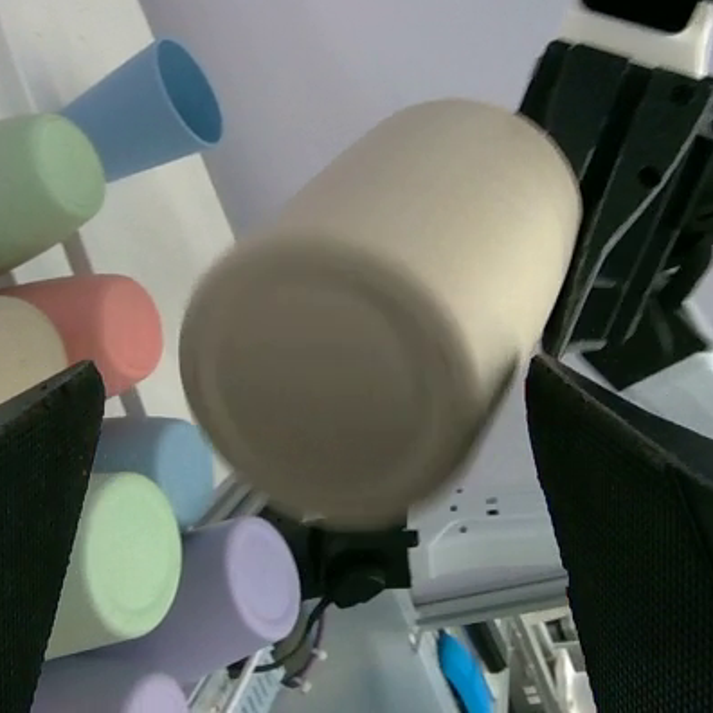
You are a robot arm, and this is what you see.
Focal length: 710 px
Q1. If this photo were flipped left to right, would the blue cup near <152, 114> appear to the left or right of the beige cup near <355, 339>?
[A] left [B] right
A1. B

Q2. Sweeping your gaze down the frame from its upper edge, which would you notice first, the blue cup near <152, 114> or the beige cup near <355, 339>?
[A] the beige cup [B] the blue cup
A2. B

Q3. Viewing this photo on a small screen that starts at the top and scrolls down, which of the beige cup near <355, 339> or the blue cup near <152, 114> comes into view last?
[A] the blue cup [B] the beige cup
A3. B

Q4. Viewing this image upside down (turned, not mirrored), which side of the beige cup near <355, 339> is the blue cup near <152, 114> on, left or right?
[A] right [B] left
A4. A

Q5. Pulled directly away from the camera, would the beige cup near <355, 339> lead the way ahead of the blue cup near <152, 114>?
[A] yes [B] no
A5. B

